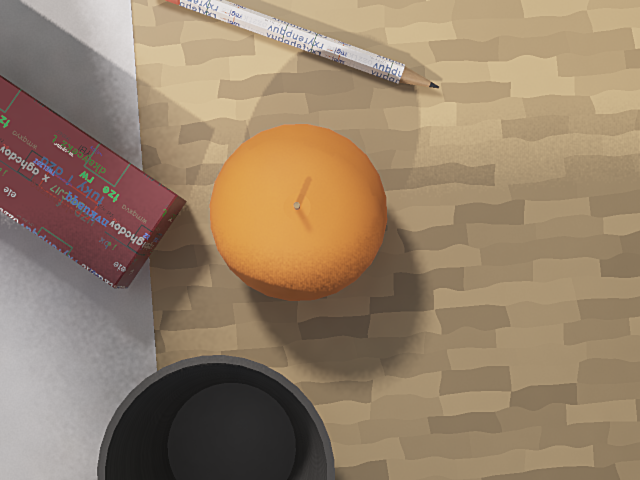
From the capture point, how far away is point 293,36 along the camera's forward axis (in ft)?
1.766

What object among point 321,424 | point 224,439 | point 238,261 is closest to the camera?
point 321,424

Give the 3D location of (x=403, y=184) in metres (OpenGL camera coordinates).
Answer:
(0.038, 0.025, -0.544)

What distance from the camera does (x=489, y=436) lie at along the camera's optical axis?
53.9 centimetres

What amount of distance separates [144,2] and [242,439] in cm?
20.5

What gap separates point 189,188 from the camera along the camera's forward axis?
1.784 feet

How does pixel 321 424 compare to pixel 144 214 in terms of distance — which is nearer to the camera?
pixel 321 424

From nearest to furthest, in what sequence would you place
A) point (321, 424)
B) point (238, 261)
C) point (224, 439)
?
point (321, 424) → point (238, 261) → point (224, 439)

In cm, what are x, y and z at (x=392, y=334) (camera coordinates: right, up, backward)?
(3.3, -4.3, -54.1)

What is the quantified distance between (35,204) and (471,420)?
8.49 inches

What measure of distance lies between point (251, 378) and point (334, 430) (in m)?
0.062

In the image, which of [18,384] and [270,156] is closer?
[270,156]

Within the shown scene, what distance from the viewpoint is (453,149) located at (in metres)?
0.545

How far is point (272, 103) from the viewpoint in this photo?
0.546m

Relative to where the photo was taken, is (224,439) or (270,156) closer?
(270,156)

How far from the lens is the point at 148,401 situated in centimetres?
47.6

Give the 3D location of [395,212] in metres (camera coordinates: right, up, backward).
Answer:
(0.034, 0.013, -0.543)

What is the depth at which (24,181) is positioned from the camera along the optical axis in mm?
507

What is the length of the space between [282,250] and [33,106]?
128 millimetres

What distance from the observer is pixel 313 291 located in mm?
491

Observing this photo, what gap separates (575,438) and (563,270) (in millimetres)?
76

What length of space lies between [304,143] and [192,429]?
0.471 feet

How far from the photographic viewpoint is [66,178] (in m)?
0.507
